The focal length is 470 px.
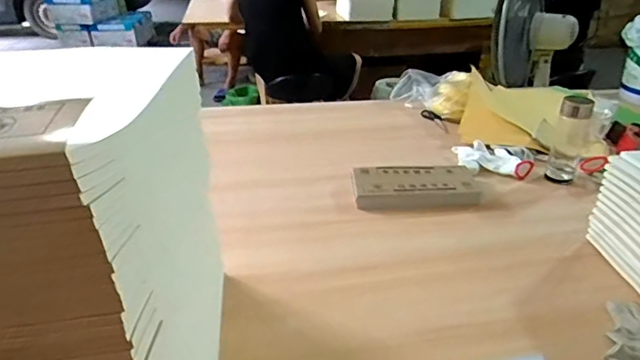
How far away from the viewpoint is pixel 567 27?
1.576m

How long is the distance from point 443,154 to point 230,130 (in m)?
0.565

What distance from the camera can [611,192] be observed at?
0.752 metres

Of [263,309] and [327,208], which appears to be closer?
[263,309]

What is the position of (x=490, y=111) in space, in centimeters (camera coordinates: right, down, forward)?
(45.8, -18.3, 122.9)

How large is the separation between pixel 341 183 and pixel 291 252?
25.5cm

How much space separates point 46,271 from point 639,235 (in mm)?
775

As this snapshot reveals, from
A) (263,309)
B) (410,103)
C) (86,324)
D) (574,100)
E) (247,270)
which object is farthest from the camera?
(410,103)

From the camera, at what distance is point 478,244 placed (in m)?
0.834

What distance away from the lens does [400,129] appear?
1.304 metres

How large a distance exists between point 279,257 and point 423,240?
0.261m

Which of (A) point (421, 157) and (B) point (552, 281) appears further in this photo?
(A) point (421, 157)

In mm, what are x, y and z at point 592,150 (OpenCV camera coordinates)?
(724, -80, 1187)

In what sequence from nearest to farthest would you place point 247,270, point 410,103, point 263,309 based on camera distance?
point 263,309 < point 247,270 < point 410,103

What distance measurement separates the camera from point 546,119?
1221 mm

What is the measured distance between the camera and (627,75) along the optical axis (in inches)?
60.45

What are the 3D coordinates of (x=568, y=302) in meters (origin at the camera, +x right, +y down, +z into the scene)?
(0.394, 0.195, 0.697)

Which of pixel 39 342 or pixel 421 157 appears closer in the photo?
pixel 39 342

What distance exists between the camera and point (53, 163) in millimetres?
264

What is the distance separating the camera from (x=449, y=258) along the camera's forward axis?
2.643 feet

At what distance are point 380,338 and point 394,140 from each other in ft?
2.400

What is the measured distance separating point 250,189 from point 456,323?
0.564 meters

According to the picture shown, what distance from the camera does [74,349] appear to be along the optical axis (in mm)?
320
